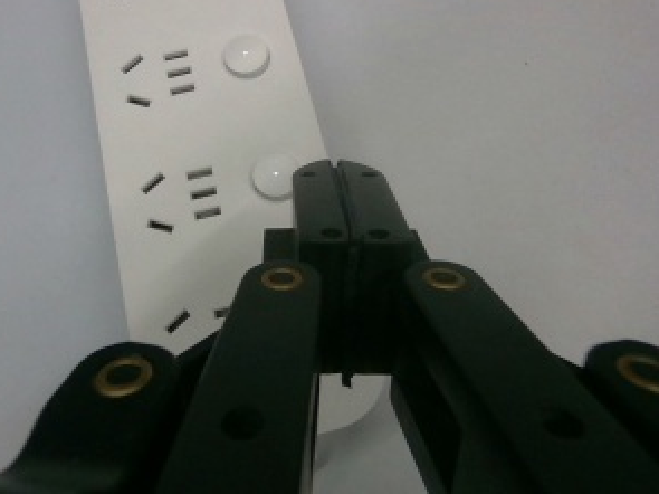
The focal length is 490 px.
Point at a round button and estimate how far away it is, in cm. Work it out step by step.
Pixel: (246, 50)
Edge pixels: (224, 57), (269, 57)
Span in pixels = 269 - 224 = 45 px
True span: about 1.5 cm
Distance from the camera = focal length * true span / span in pixels = 490 * 1.5 / 45 = 16.3 cm
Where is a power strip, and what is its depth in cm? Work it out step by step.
Pixel: (208, 124)
Edge pixels: (102, 159), (315, 127)
Span in pixels = sqrt((315 - 102)^2 + (159 - 127)^2) = 215 px
True span: about 6.8 cm
Distance from the camera = focal length * true span / span in pixels = 490 * 6.8 / 215 = 15.5 cm
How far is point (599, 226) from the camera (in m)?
0.174
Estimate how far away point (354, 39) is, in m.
0.196
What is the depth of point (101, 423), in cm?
5.3
